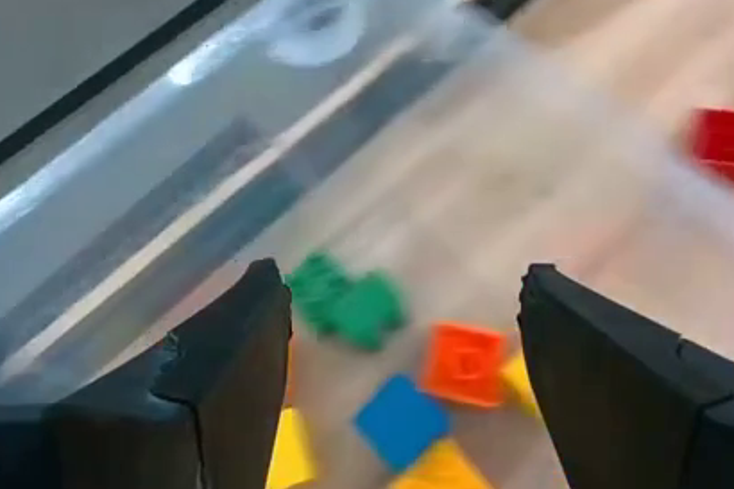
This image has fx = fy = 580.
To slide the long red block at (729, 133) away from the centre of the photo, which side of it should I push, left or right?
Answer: Left
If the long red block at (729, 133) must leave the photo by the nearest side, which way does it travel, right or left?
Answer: Right
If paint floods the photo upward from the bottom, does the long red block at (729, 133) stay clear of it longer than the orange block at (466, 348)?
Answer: Yes
